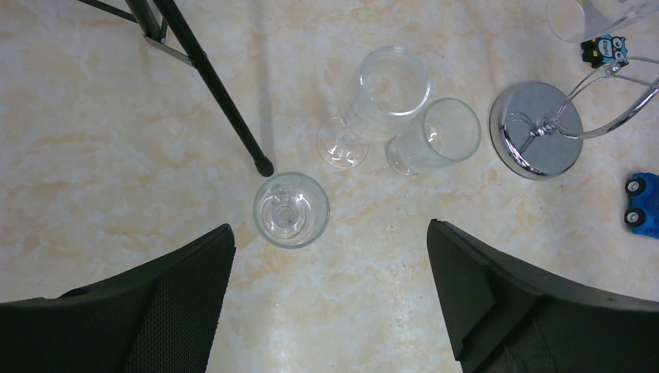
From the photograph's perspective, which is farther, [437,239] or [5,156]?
[5,156]

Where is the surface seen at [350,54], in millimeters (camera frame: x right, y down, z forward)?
(22, -179, 455)

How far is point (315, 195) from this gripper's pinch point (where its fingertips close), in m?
0.26

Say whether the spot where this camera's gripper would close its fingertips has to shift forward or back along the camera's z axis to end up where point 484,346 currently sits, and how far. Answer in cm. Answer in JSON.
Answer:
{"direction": "back", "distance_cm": 5.4}

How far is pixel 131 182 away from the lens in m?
0.38

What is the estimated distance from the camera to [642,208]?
0.49 meters

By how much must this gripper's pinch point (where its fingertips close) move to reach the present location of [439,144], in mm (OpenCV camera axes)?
(105, -62, 188)

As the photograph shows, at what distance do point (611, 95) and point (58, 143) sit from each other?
78.1cm

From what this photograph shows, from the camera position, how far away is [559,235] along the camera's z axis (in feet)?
1.57

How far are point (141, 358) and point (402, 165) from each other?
396 mm

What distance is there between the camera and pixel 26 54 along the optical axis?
0.37 m

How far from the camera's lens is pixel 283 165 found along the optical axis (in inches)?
16.29

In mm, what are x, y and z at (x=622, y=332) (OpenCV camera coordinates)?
(43, 22, 50)

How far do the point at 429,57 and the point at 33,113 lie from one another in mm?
493

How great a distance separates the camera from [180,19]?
24.9 cm

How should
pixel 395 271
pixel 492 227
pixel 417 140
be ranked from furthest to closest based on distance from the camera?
pixel 492 227
pixel 395 271
pixel 417 140

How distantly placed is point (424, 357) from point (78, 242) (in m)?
0.42

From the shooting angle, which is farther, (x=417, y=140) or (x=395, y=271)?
(x=395, y=271)

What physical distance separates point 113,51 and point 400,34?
370 mm

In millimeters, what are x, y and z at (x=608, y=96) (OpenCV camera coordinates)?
(445, -146, 539)

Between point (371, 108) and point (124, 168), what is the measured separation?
29.2cm

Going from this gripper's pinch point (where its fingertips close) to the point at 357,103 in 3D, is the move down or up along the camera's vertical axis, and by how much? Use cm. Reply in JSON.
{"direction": "up", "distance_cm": 8.6}

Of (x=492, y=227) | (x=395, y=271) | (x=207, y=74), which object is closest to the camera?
(x=207, y=74)

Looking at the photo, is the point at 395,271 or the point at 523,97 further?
the point at 523,97

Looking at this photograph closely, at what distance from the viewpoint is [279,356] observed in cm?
37.9

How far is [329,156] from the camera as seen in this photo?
16.77 inches

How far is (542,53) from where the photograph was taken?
1.720ft
